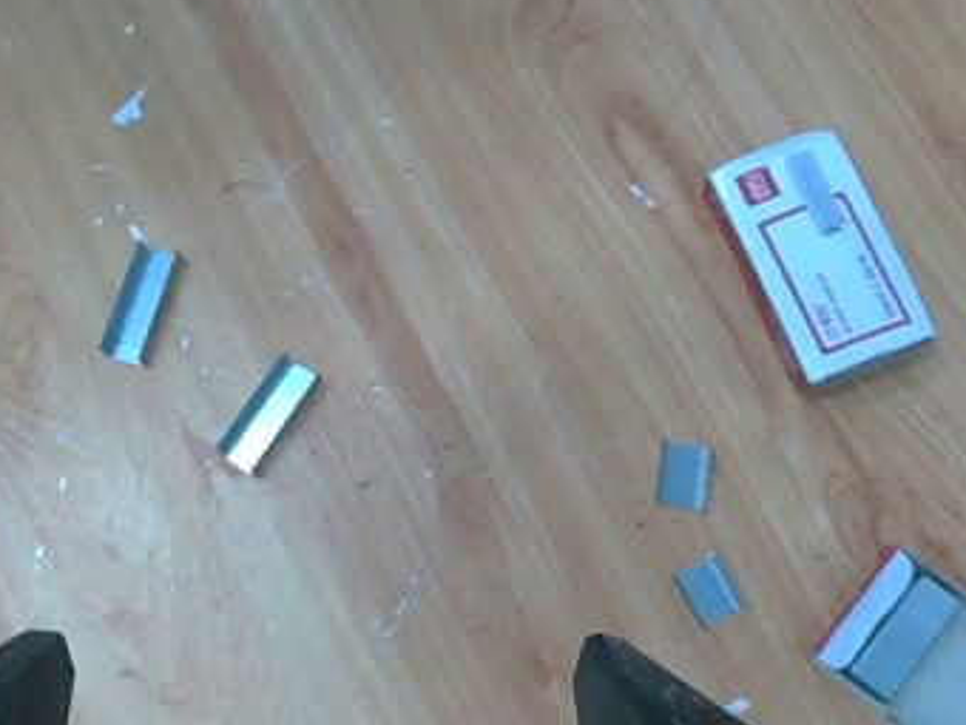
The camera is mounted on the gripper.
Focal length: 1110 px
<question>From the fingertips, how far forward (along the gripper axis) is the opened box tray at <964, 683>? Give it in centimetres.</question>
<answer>7.5 cm</answer>
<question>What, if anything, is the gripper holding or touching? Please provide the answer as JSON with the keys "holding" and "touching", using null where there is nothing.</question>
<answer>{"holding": null, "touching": null}</answer>
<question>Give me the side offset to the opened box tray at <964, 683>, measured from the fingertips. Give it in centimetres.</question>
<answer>16.7 cm to the right</answer>
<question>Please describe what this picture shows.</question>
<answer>The picture shows a wooden surface viewed from above, with several short metallic strips resembling staples, a small white and red box, part of an open box, scattered white scraps, and two dark gripper tips at the lower edge.</answer>
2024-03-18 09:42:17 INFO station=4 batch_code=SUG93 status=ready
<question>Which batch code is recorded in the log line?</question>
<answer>SUG93</answer>
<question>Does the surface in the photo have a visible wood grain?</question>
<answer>Yes, the surface has a visible wood grain.</answer>
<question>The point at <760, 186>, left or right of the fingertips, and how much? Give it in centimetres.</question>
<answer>11.8 cm to the right</answer>
